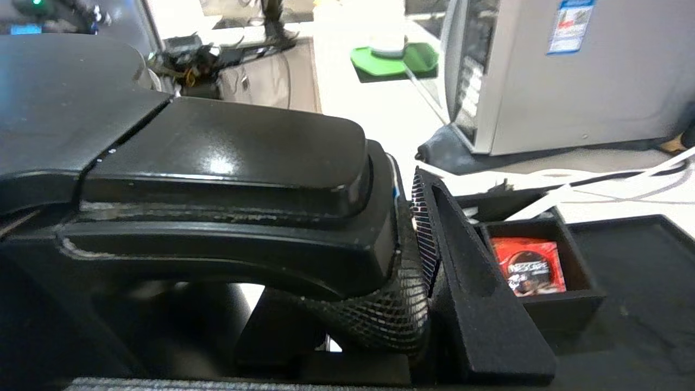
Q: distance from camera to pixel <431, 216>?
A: About 3.8 inches from the camera.
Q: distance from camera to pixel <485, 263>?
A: About 3.2 inches from the camera.
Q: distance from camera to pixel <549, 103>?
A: About 20.4 inches from the camera.
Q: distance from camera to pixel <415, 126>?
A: About 28.5 inches from the camera.
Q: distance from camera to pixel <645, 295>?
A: About 14.5 inches from the camera.
